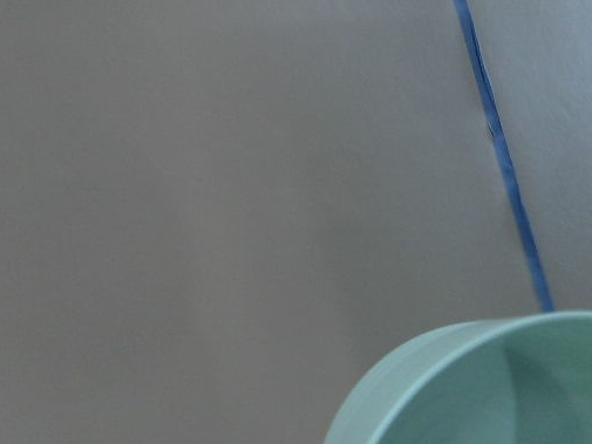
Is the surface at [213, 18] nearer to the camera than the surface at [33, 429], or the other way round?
Weighing the surface at [33, 429] against the surface at [213, 18] for camera distance, the nearer is the surface at [33, 429].
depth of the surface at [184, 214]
Looking through the camera, the surface at [184, 214] is about 279 mm away.
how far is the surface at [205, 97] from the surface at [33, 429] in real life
The surface at [33, 429] and the surface at [205, 97] are 182 mm apart.
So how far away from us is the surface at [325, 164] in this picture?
The scene depth at the surface at [325, 164] is 308 mm.
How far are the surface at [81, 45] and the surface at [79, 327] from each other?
The surface at [81, 45] and the surface at [79, 327] sit about 143 mm from each other.
